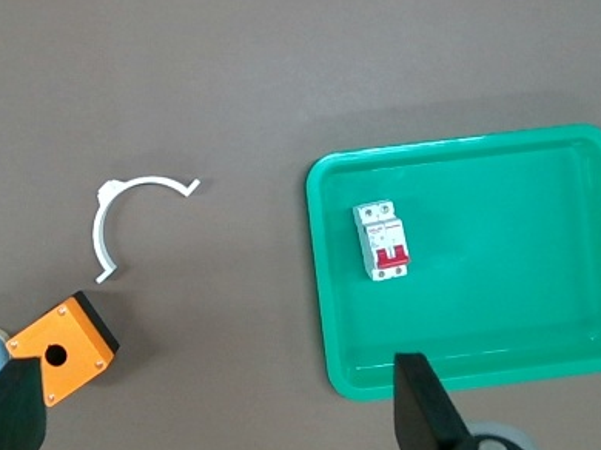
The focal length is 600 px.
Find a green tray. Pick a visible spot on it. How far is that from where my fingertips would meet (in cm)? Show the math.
Where the fingertips would meet: pixel (218, 366), depth ≈ 16.4 cm
Green tray: pixel (512, 293), depth ≈ 65.3 cm
Ahead = object depth - fingertip depth = 65.3 - 16.4 = 48.9 cm
Right of the fingertips ≈ 29.1 cm
Down from the fingertips ≈ 10.0 cm
Total distance = √(ahead² + right² + down²) = √(48.9² + 29.1² + 10.0²) = 57.8 cm
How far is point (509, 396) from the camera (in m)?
0.654
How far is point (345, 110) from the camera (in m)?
0.655
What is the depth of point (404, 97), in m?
0.656
